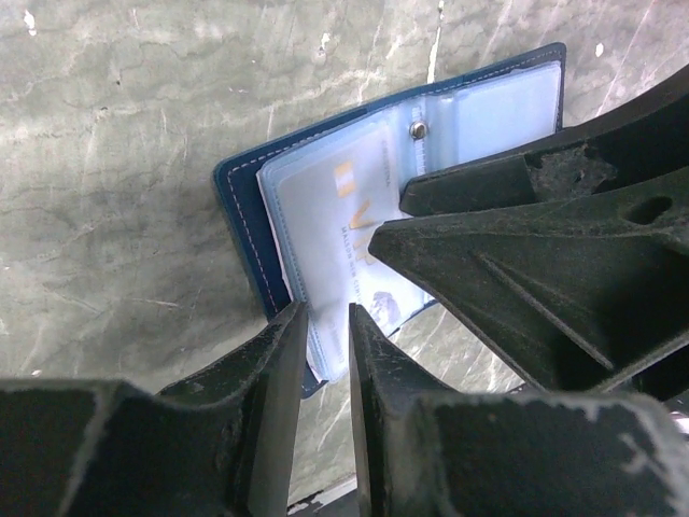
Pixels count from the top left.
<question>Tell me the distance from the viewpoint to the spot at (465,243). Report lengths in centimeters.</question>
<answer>About 12 centimeters</answer>
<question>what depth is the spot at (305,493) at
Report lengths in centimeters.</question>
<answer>About 21 centimeters</answer>
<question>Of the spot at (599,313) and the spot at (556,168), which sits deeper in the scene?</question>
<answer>The spot at (556,168)</answer>
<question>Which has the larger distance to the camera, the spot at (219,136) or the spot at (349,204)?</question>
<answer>The spot at (349,204)</answer>
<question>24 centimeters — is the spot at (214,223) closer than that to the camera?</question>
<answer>Yep</answer>
